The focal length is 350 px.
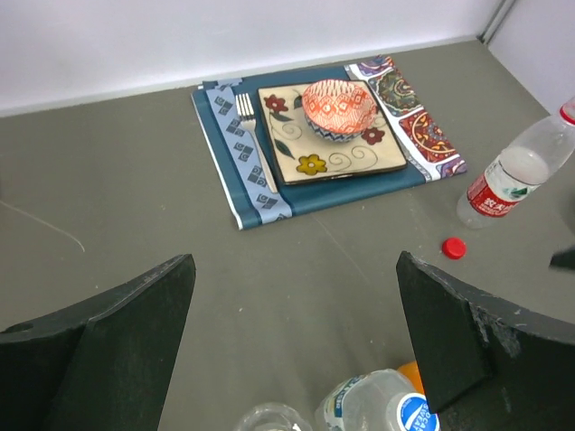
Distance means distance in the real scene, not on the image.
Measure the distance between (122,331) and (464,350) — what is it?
0.088 meters

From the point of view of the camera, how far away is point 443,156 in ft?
1.959

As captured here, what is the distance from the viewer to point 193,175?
540mm

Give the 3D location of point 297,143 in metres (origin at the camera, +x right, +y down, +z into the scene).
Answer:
(0.017, -0.118, 0.576)

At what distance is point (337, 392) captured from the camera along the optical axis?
317 mm

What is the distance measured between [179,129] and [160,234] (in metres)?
0.194

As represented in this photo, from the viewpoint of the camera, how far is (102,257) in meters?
0.463

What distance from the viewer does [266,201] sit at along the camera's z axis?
1.719 ft

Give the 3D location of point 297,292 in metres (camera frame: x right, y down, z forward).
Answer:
(0.014, 0.101, 0.465)

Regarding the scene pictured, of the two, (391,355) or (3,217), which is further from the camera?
(3,217)

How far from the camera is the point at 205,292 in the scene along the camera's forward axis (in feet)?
1.487

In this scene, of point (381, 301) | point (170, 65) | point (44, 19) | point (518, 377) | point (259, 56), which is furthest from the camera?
point (259, 56)

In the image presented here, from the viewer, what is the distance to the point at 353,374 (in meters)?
0.421

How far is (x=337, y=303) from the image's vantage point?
0.463m

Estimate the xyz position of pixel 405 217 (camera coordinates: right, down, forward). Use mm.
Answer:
(181, 3, 539)

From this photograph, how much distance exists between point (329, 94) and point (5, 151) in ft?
1.671

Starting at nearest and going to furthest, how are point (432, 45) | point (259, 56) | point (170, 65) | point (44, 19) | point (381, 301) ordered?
1. point (381, 301)
2. point (44, 19)
3. point (170, 65)
4. point (259, 56)
5. point (432, 45)

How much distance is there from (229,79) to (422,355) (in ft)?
2.054

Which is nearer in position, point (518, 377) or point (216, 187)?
point (518, 377)

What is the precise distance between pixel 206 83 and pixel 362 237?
390mm

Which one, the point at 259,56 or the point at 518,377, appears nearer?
the point at 518,377

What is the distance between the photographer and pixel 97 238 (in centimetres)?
47.5

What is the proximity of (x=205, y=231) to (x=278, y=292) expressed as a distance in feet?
0.434
